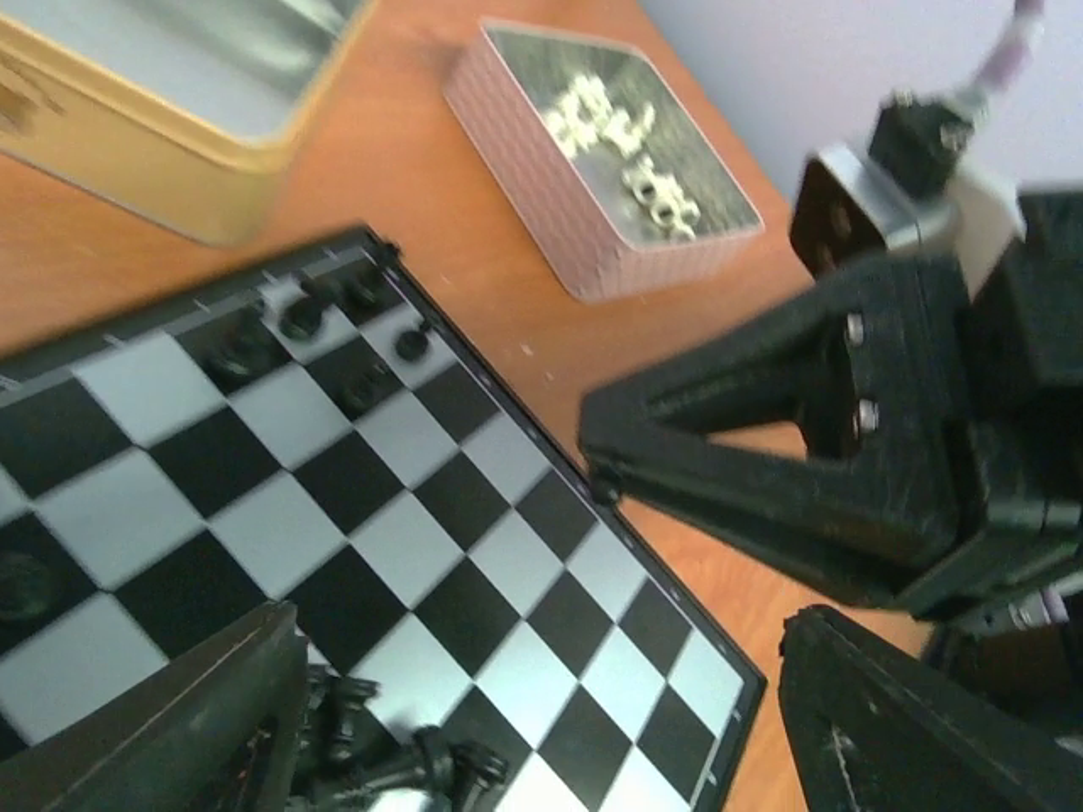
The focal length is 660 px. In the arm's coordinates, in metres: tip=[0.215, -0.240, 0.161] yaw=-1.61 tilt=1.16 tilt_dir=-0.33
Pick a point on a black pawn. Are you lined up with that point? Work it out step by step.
Black pawn: at (479, 768)
Going straight down, the gripper lands at: (292, 764)
Offset right in the image ≈ 0.051 m
Offset up in the image ≈ 0.002 m
Image right, in the arm's axes = (cos(yaw), sin(yaw)) = (cos(-1.61), sin(-1.61)) = (-0.039, -0.999)
Image up, in the arm's axes = (-sin(yaw), cos(yaw)) = (0.999, -0.039)
Move = offset right × image right + offset up × image up = 0.051 × (-0.039, -0.999) + 0.002 × (0.999, -0.039) = (0.000, -0.051) m
Goal = tip + move = (0.215, -0.240) + (0.000, -0.051) = (0.215, -0.291) m
Distance to move = √(0.000² + (-0.051)²) = 0.051 m
Lined up (within 0.02 m)? 0.051 ≥ 0.02, so no
